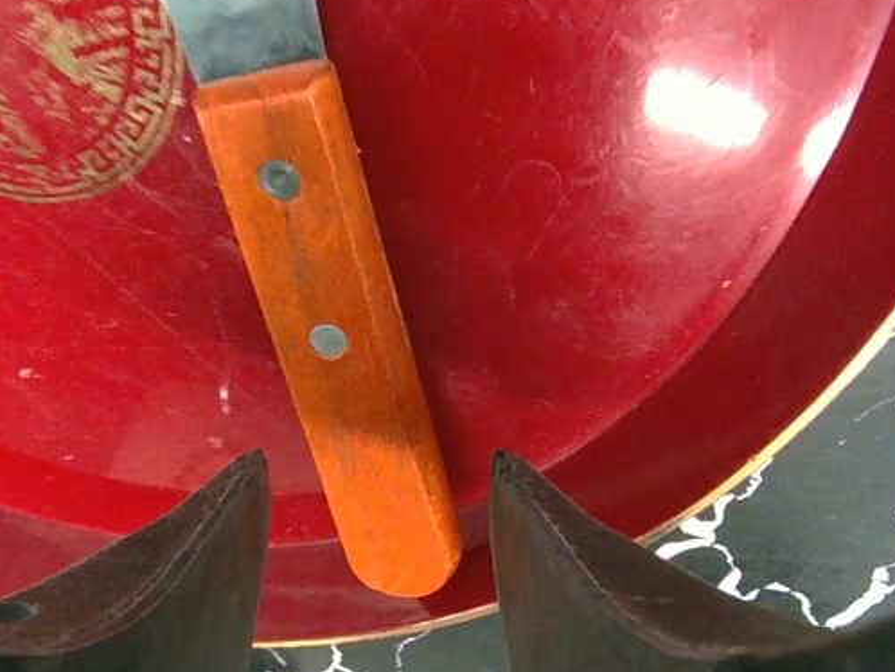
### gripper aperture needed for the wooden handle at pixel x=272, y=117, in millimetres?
23 mm

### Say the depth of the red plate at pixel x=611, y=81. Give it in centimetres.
12.0 cm

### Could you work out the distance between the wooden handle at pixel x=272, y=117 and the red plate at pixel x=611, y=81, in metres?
0.053 m

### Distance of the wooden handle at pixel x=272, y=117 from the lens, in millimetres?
115 mm

